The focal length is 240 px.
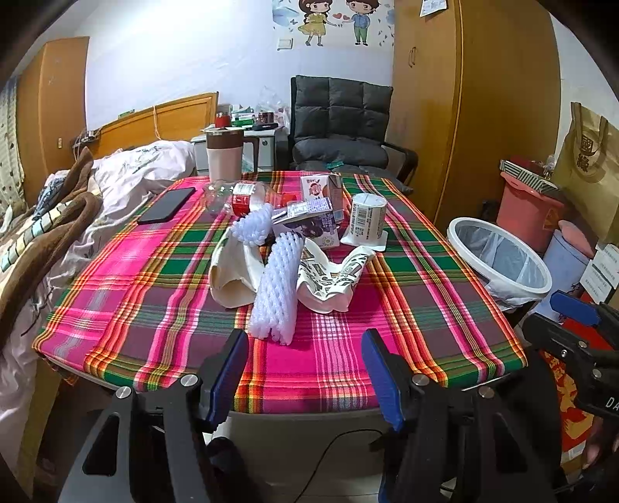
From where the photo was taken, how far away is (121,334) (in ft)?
0.572

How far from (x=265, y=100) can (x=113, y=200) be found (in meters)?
0.946

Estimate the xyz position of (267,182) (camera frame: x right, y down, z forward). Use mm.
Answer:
(-91, -205, 518)

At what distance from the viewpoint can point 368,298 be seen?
0.236 meters

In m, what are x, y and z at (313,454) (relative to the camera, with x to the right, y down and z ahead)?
(0.017, 0.463, 0.471)

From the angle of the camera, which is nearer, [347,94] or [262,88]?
[347,94]

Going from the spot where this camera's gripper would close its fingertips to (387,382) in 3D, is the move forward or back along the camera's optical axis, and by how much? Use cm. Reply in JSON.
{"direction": "back", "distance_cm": 5.2}

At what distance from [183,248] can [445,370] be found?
33.4 cm

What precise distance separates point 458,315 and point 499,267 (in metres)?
0.356

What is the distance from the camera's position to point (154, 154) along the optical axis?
2.853ft

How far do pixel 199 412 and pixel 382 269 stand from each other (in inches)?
9.95

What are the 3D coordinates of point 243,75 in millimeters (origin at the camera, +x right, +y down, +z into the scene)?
(-385, -1189, 1042)

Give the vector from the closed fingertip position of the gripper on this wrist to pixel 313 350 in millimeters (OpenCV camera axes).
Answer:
(6, 29, 54)

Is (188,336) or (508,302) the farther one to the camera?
(508,302)

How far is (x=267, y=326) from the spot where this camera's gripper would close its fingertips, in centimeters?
5.7

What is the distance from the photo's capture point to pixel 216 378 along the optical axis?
75 mm

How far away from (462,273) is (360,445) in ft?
1.653

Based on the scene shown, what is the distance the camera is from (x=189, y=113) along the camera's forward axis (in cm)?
109.8

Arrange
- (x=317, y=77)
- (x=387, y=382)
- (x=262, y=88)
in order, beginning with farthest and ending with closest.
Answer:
(x=262, y=88), (x=317, y=77), (x=387, y=382)

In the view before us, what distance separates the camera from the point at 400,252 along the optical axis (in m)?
0.309

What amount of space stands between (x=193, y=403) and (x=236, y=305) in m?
0.157

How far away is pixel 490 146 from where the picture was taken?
53.0 centimetres

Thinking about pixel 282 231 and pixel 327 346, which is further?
pixel 282 231

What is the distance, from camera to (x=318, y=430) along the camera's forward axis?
1.717 feet

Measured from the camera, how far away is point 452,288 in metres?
0.249

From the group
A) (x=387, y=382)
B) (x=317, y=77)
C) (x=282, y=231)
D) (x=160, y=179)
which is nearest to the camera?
(x=387, y=382)

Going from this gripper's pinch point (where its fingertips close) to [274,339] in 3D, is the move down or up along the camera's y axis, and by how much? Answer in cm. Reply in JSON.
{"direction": "down", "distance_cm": 2.1}
